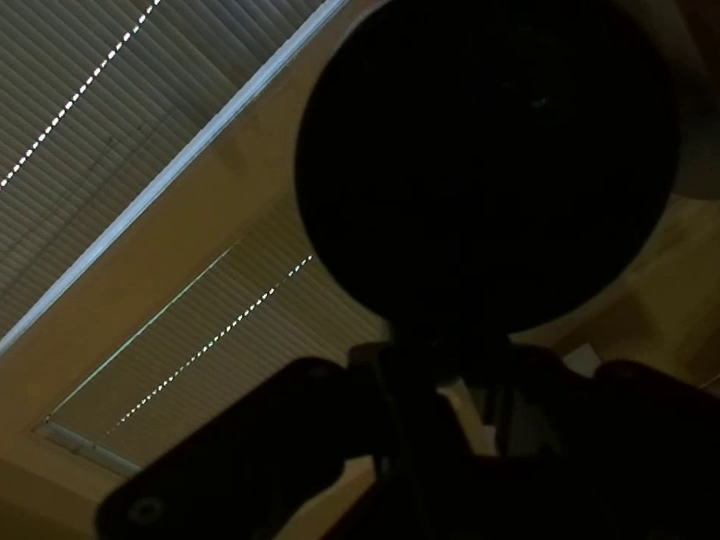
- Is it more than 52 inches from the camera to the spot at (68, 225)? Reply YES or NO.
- NO.
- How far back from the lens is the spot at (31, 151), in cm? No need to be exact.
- The spot at (31, 151) sits about 87 centimetres away.
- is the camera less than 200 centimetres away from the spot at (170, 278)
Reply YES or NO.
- YES.
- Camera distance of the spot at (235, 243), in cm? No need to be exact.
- Roughly 96 centimetres from the viewpoint.
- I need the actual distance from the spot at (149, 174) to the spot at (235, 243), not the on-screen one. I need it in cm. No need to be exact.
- I get 19 centimetres.
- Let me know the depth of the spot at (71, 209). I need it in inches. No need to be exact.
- 36 inches from the camera.
